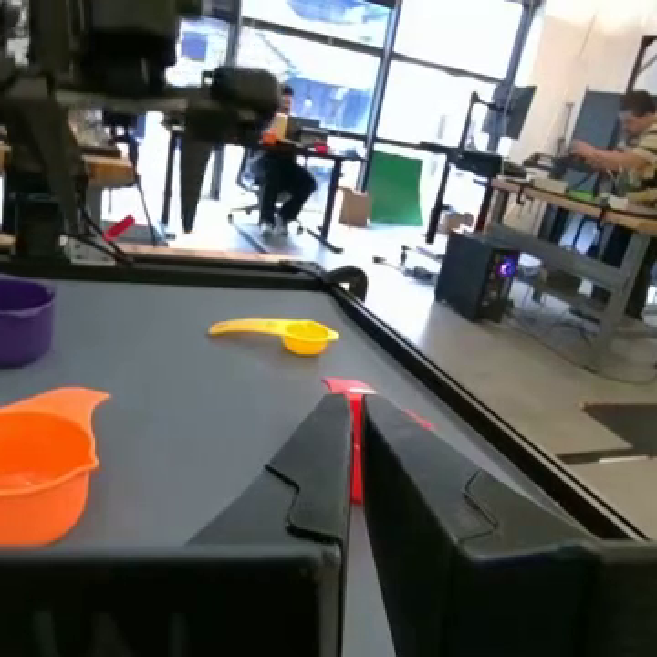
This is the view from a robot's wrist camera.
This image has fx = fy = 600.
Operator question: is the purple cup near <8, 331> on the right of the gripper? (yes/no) No
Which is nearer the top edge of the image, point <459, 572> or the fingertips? The fingertips
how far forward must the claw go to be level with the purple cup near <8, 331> Roughly 34.7 centimetres
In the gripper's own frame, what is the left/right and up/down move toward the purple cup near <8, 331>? Left by 25.4 centimetres, then down by 11.1 centimetres
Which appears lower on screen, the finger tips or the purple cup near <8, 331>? The finger tips
